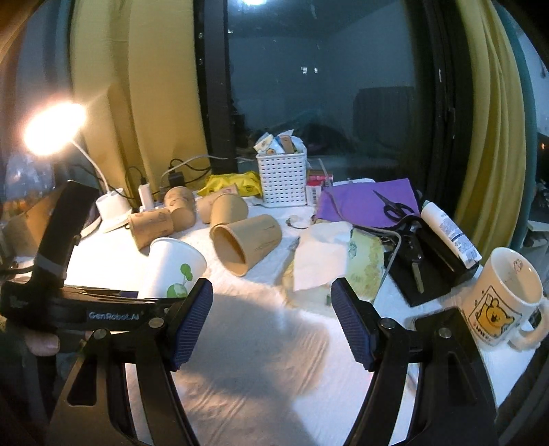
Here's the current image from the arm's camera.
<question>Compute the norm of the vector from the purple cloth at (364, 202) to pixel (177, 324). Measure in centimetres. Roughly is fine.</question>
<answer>roughly 37 cm</answer>
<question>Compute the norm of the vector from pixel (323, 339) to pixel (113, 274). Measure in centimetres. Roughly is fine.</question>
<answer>roughly 35 cm</answer>
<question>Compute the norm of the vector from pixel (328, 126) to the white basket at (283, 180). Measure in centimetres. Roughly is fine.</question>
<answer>roughly 29 cm</answer>
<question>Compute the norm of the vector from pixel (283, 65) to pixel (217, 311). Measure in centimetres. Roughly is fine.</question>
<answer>roughly 60 cm</answer>
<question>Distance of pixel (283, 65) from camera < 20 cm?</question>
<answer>no</answer>
